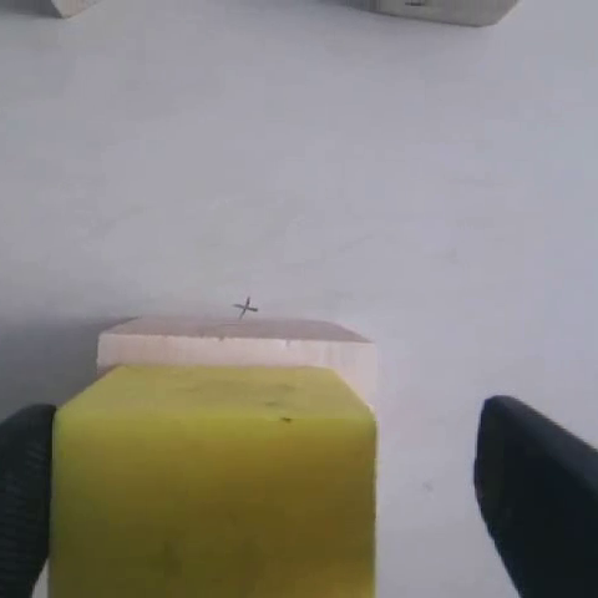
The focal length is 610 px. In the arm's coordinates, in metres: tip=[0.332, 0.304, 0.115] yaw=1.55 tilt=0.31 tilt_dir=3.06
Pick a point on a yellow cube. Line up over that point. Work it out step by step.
Yellow cube: at (208, 482)
Spot straight below the gripper: (271, 447)
Gap right in the image: about -0.011 m
Gap up in the image: about 0.000 m
Image right, in the arm's axes = (cos(yaw), sin(yaw)) = (cos(1.55), sin(1.55)) = (0.021, 1.000)
Image up, in the arm's axes = (-sin(yaw), cos(yaw)) = (-1.000, 0.021)
Move = gap right * image right + gap up * image up = -0.011 * (0.021, 1.000) + 0.000 * (-1.000, 0.021) = (0.000, -0.011) m
New position = tip + move = (0.332, 0.304) + (0.000, -0.011) = (0.332, 0.293) m
Length of the move = sqrt(0.000^2 + (-0.011)^2) = 0.011 m
Lined up before the move (within 0.02 m)? 0.011 < 0.02, so yes
